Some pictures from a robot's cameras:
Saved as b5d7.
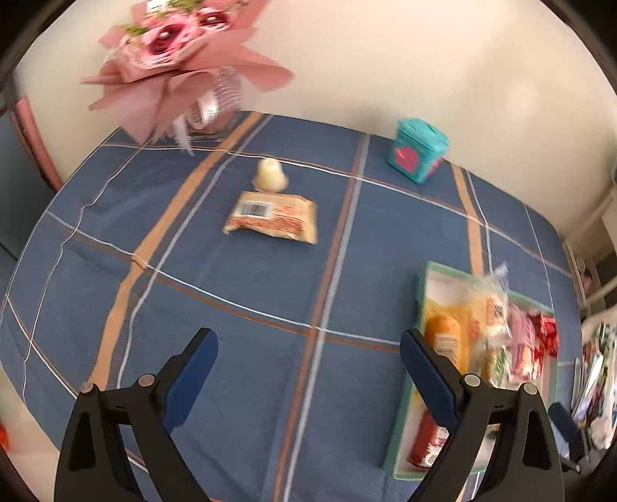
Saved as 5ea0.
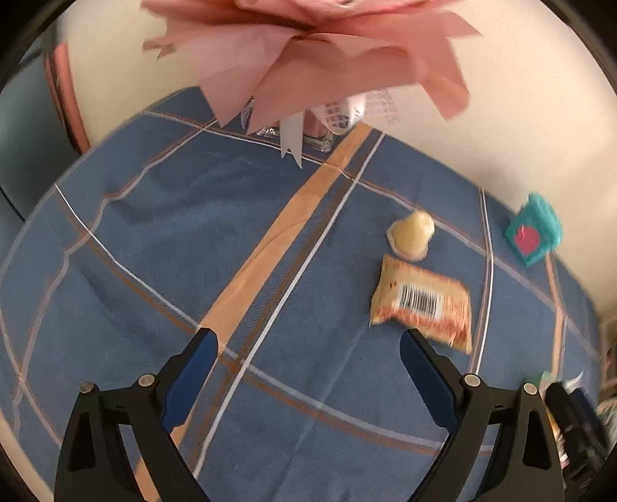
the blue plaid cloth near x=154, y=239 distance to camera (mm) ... 188
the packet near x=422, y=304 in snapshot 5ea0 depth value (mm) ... 163
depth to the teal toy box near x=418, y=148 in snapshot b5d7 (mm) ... 304
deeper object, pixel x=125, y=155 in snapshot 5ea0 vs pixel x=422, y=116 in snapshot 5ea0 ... pixel x=422, y=116 in snapshot 5ea0
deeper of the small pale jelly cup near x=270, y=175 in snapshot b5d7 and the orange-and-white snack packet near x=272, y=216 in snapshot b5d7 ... small pale jelly cup
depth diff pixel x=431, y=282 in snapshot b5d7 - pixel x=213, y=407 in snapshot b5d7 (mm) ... 75
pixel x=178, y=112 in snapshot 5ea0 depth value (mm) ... 307
